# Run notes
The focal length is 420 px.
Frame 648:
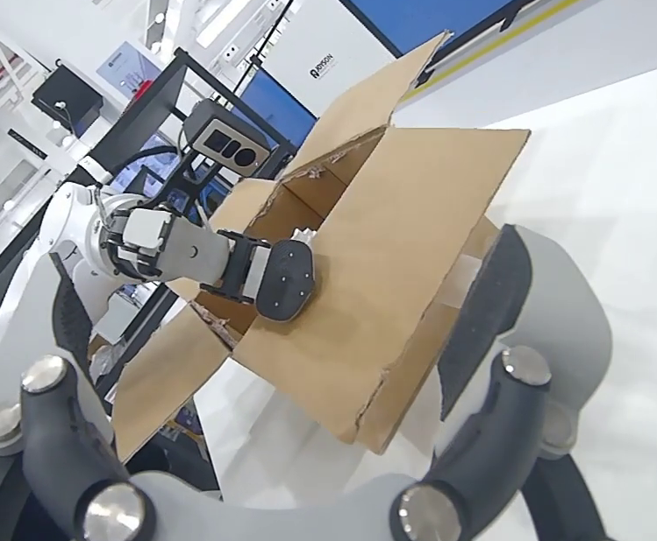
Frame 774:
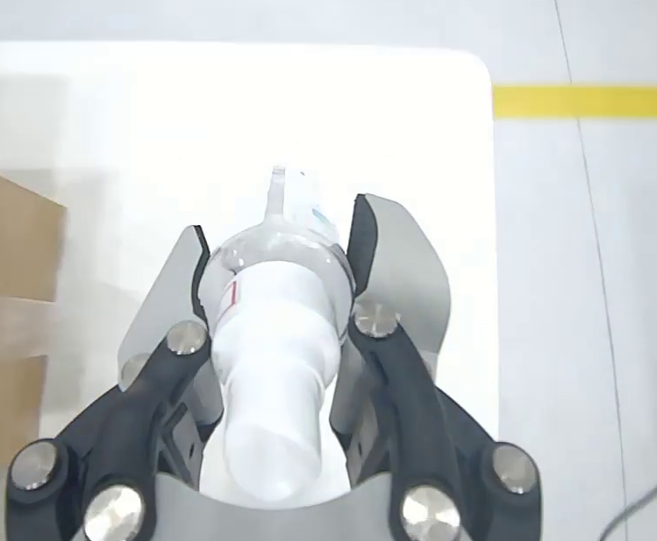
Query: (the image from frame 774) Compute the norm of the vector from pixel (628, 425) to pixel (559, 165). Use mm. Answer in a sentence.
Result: distance from pixel (628, 425) to pixel (559, 165) is roughly 605 mm
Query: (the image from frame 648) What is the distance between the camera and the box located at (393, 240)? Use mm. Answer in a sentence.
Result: The distance from the camera to the box located at (393, 240) is 289 mm.
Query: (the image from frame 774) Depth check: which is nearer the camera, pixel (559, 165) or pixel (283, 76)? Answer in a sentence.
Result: Checking pixel (559, 165) against pixel (283, 76), the one with less depth is pixel (283, 76).
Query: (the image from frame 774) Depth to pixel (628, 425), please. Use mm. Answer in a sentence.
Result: The camera's distance to pixel (628, 425) comes out to 1005 mm.
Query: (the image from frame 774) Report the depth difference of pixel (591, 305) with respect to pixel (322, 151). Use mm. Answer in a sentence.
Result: Measured from the camera, pixel (591, 305) sits behind pixel (322, 151) by 614 mm.
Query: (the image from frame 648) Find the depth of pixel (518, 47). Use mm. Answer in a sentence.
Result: The camera is separated from pixel (518, 47) by 2129 mm.
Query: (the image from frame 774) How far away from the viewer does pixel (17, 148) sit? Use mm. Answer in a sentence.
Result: Pixel (17, 148) has a depth from the camera of 400 mm.
